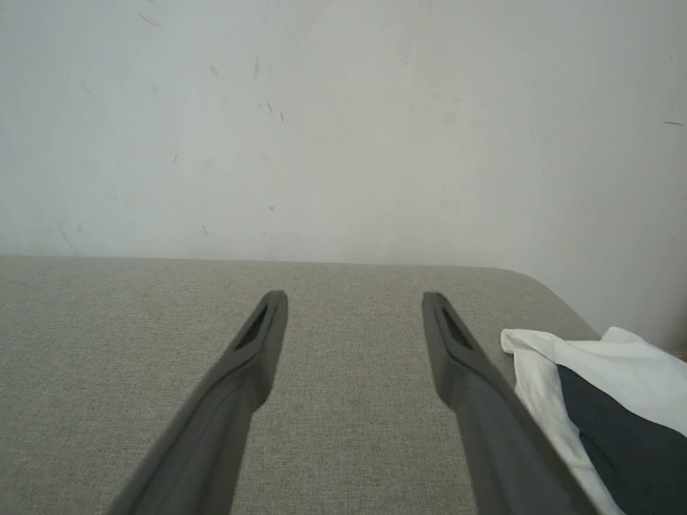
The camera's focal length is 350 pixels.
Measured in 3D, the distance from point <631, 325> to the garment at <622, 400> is 62.7 centimeters.
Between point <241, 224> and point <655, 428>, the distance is 60.6 centimeters.
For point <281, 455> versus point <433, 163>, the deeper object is point <433, 163>.
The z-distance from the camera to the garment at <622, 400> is 26.8 centimeters.
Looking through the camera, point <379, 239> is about 65.6 centimeters away.
